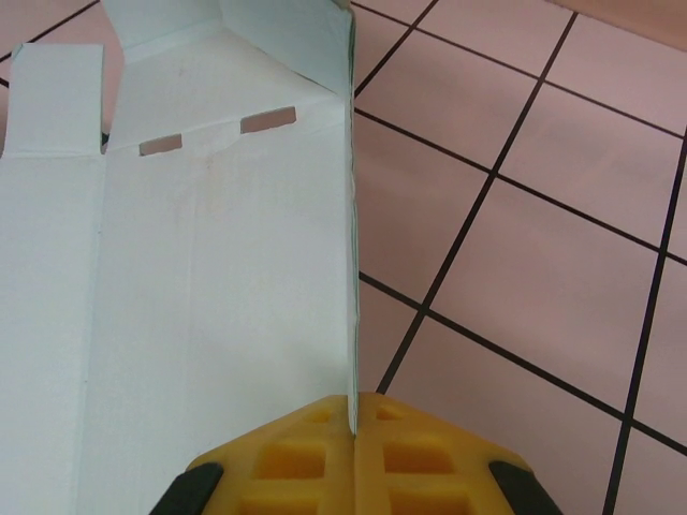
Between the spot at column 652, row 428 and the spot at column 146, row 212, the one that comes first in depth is the spot at column 146, row 212.
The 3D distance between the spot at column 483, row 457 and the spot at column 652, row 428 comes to 17.0 cm.
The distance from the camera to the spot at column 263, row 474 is 6.7 cm.
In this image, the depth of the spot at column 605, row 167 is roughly 25.6 cm.
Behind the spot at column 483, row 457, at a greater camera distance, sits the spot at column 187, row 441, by 6.8 cm.
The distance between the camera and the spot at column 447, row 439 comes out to 7.0 cm.
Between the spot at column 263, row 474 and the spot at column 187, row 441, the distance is 7.7 cm.
